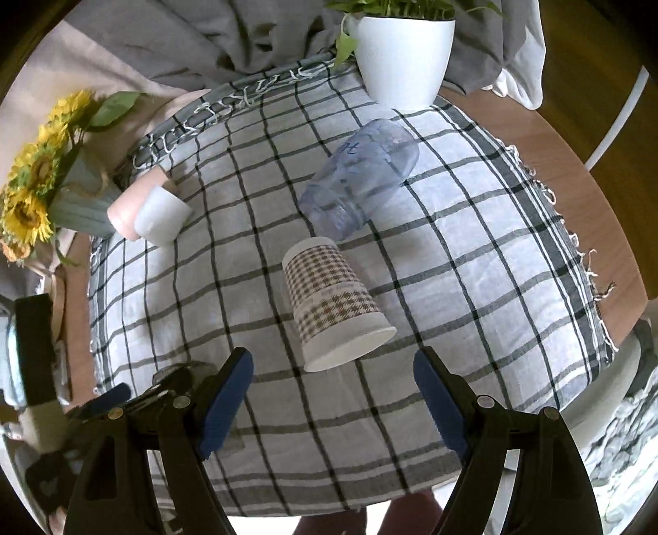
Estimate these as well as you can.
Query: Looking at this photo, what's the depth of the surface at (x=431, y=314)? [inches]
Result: Roughly 8.5 in.
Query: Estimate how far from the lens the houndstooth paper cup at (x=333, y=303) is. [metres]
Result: Roughly 0.169 m.
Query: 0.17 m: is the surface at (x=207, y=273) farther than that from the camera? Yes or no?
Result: Yes.
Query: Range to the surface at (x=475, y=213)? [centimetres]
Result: Roughly 23.3 cm.
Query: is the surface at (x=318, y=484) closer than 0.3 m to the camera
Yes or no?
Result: Yes.
